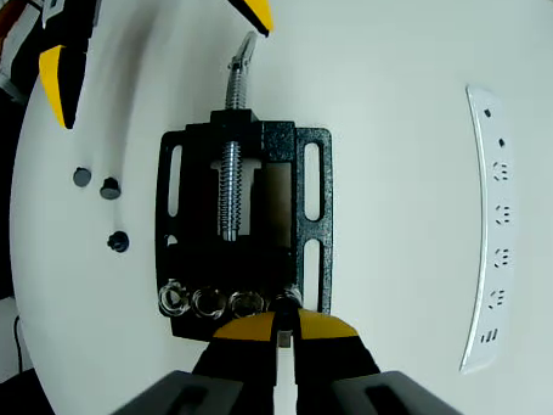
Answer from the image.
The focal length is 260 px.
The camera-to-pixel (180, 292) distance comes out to 142 mm.
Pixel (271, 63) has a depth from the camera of 198 mm.
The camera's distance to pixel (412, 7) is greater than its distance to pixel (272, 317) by 87 mm.
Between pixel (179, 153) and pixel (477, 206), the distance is 267 mm.
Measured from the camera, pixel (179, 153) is 197 mm away.
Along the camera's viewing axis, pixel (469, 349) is 173 mm out.
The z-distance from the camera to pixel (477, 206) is 182 mm.
